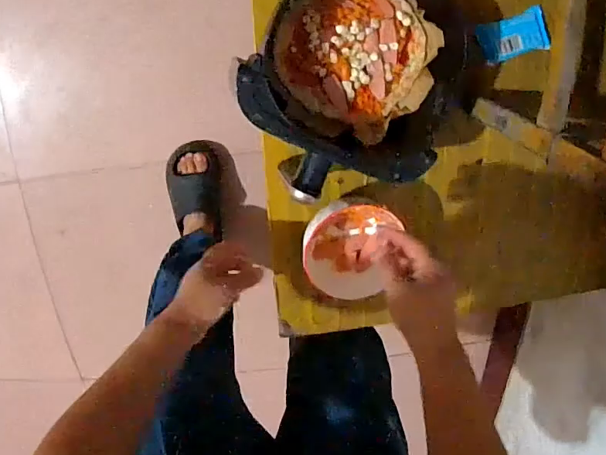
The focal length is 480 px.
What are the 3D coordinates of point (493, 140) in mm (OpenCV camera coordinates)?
(260, -120, 608)

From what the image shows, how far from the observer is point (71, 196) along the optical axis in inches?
37.88

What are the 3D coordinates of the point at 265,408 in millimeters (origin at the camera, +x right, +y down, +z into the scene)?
(-54, 265, 664)

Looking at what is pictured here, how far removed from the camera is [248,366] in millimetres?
741

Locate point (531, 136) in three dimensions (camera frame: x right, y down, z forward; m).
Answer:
(0.239, -0.096, 0.452)

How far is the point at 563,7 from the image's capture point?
374mm

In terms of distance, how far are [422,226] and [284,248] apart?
7.65 inches

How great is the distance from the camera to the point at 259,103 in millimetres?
434

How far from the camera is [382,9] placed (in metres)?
0.490

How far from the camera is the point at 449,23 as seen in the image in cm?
51.0

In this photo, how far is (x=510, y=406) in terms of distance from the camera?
1145 millimetres

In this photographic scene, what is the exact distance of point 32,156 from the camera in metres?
0.919

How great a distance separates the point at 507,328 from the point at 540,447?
0.332 metres

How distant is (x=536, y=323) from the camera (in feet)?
3.361
